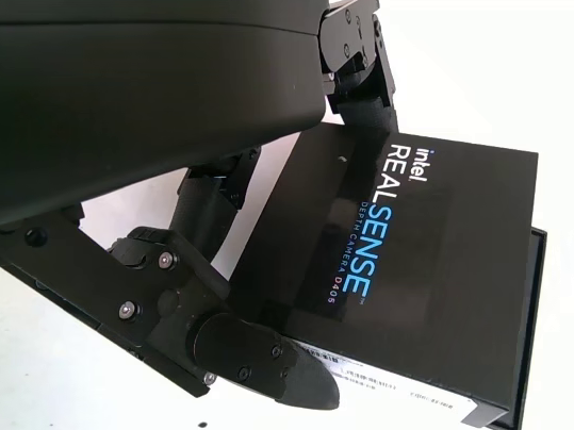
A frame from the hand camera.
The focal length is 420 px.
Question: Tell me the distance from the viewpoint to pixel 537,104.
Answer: 8.9 inches

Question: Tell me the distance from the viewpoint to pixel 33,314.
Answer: 8.2 inches

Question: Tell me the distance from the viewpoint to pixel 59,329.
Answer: 8.1 inches

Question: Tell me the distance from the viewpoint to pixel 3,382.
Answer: 7.8 inches

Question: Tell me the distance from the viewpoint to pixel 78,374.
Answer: 7.7 inches

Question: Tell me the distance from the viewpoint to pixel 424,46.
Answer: 9.7 inches

